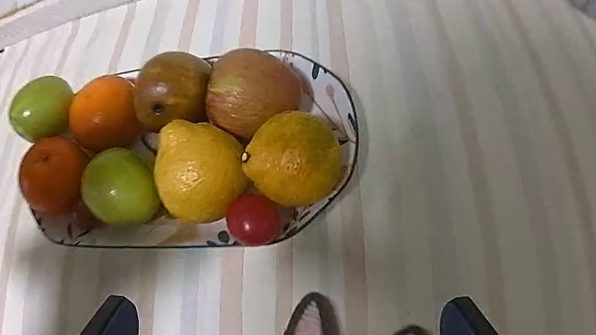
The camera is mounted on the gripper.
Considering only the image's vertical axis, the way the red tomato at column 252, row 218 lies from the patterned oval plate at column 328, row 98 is down.
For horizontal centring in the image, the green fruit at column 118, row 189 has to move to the right.
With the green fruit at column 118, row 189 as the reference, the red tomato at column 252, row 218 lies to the right in the picture.
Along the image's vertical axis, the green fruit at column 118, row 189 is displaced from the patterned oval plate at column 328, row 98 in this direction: down.
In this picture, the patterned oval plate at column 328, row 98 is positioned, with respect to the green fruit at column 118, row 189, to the right.
